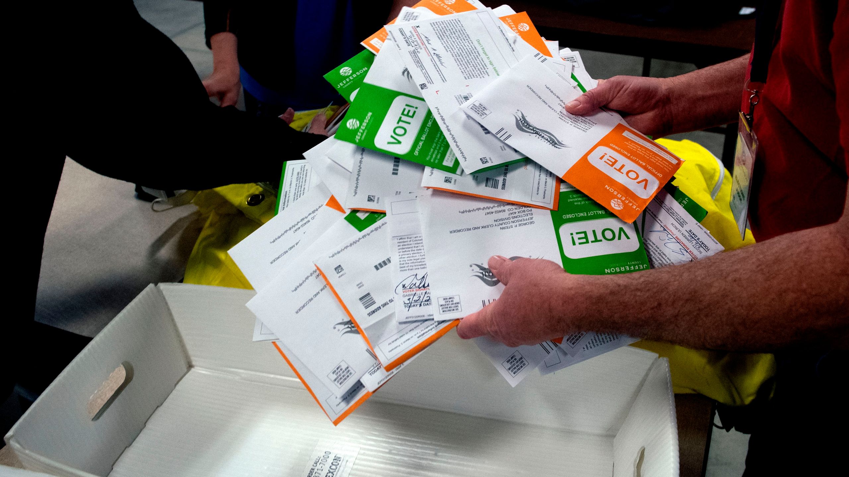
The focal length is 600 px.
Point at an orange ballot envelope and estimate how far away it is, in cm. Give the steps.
Location: (573, 136)
Opposite edges: (490, 84), (660, 189)
Size in the image = √((660 - 490)² + (189 - 84)²) = 200 px
Actual size ≈ 22.2 cm
Depth = focal length · actual size / size in the image = 600 · 22.2 / 200 = 66.6 cm
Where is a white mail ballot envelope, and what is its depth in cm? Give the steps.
Location: (514, 240)
Opposite edges: (425, 252), (636, 233)
Size in the image = √((636 - 425)² + (252 - 233)²) = 212 px
Actual size ≈ 22.4 cm
Depth = focal length · actual size / size in the image = 600 · 22.4 / 212 = 63.4 cm
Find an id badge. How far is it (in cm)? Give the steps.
Location: (743, 172)
Opposite edges: (740, 238), (745, 115)
Size in the image = √((745 - 740)² + (238 - 115)²) = 123 px
Actual size ≈ 13.5 cm
Depth = focal length · actual size / size in the image = 600 · 13.5 / 123 = 65.9 cm
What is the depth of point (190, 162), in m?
0.98
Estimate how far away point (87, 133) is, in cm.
90.5
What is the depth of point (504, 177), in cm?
66.3
